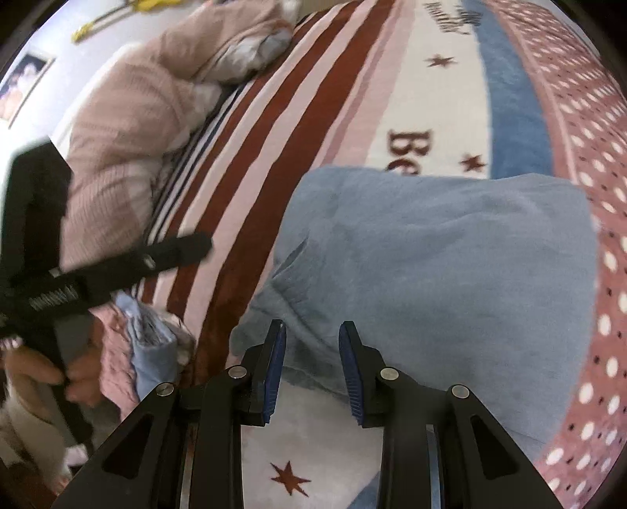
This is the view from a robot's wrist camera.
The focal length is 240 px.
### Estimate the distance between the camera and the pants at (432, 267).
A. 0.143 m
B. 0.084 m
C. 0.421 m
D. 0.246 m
A. 0.143 m

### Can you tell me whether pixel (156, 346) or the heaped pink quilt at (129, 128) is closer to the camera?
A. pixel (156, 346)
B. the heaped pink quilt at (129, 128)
A. pixel (156, 346)

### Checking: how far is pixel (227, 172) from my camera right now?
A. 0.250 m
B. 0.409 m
B. 0.409 m

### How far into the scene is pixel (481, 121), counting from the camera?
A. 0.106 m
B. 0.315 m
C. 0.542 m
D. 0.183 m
D. 0.183 m

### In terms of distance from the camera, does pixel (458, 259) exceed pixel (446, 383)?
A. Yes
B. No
A. Yes

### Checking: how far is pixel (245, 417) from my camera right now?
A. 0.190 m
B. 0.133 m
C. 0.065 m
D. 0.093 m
C. 0.065 m

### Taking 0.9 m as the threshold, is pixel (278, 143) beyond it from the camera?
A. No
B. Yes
A. No

